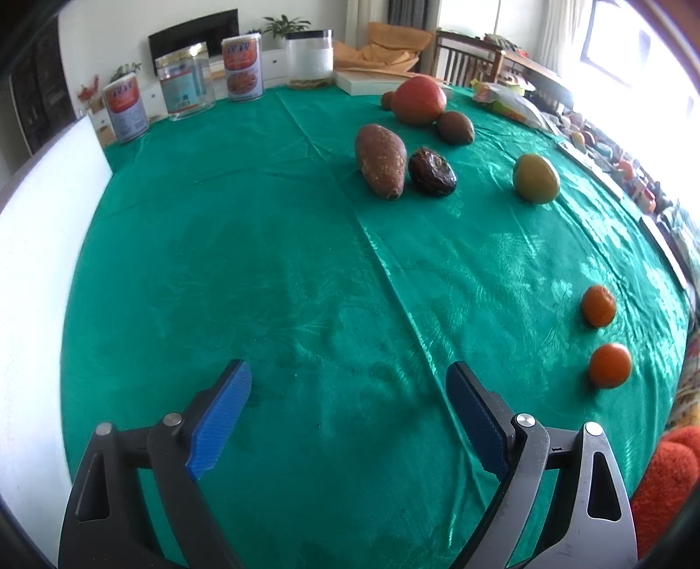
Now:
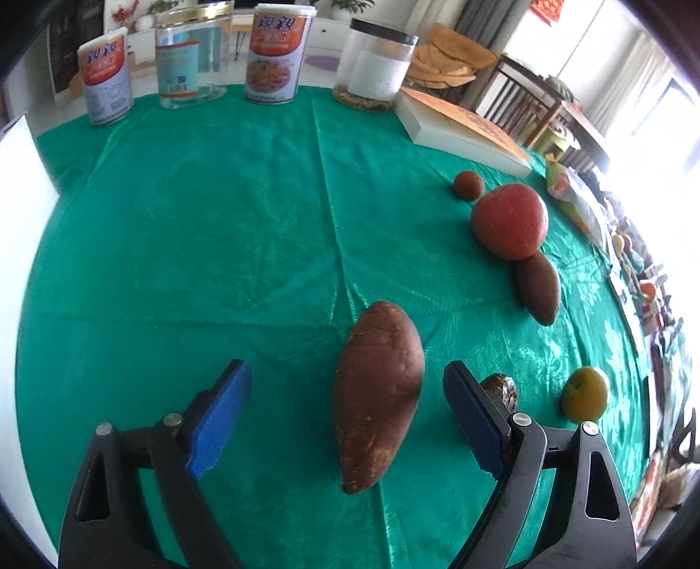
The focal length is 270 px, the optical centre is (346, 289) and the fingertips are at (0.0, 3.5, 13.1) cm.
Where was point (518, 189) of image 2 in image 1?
[410, 80]
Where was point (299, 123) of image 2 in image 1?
[270, 103]
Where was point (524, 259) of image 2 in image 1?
[437, 117]
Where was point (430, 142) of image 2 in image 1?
[363, 91]
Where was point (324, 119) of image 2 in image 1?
[286, 97]
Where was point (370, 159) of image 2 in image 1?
[321, 106]
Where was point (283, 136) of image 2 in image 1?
[262, 109]
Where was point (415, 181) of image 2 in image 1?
[353, 107]
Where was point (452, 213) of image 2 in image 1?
[382, 116]
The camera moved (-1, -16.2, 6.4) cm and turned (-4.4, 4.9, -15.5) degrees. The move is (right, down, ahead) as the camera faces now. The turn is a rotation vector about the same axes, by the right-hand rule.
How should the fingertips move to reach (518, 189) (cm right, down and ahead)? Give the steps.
Same point in image 1: (410, 80)
Lens distortion: too large to triangulate
Depth ≈ 16.7 cm
Right of the camera ≈ 13.2 cm
Down from the camera ≈ -7.7 cm
Offset = (right, down, depth) - fingertips = (13.2, -7.7, 16.7) - (0.0, 3.5, 13.1) = (13.2, -11.2, 3.6) cm
Between the fingers? no
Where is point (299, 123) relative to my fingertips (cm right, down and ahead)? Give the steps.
Same point in image 1: (270, 103)
Lens distortion: too large to triangulate
Depth ≈ 22.9 cm
Right of the camera ≈ -4.7 cm
Down from the camera ≈ -16.6 cm
Offset = (right, down, depth) - fingertips = (-4.7, -16.6, 22.9) - (0.0, 3.5, 13.1) = (-4.7, -20.1, 9.8) cm
Between the fingers? no
